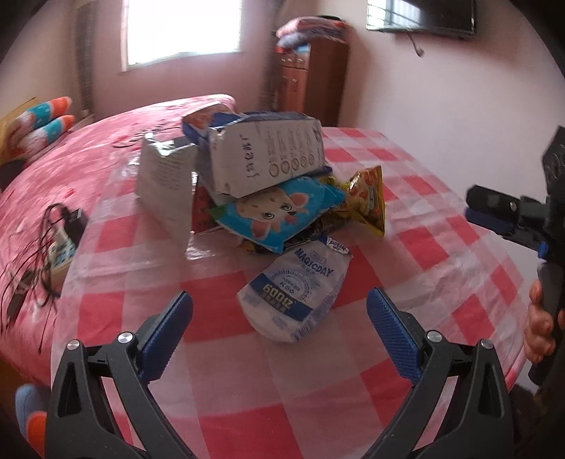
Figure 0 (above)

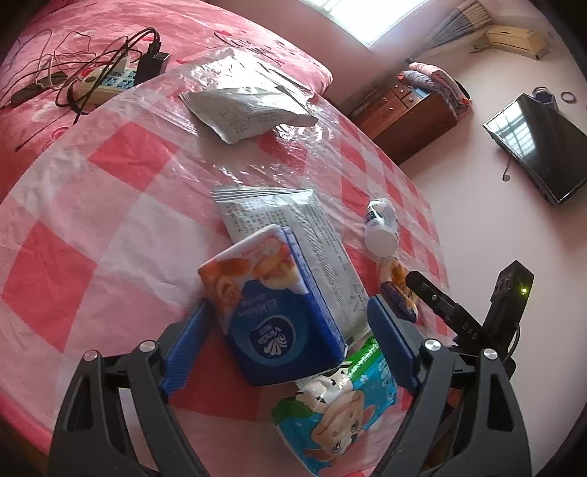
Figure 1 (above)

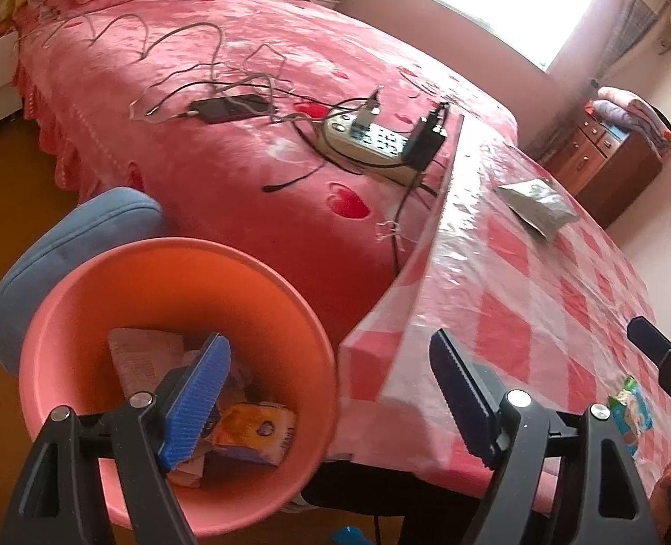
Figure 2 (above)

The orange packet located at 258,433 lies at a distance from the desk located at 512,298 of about 23.1 cm.
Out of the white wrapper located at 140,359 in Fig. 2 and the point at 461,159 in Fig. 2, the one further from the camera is the point at 461,159 in Fig. 2.
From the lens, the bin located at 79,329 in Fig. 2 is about 18.0 cm away.
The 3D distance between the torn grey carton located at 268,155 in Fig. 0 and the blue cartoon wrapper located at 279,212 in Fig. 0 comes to 4.6 cm.
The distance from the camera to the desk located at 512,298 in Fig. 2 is 22.0 cm.
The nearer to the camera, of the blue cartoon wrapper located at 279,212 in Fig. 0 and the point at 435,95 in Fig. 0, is the blue cartoon wrapper located at 279,212 in Fig. 0.
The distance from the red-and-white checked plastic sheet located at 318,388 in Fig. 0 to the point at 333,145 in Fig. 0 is 39.2 cm.
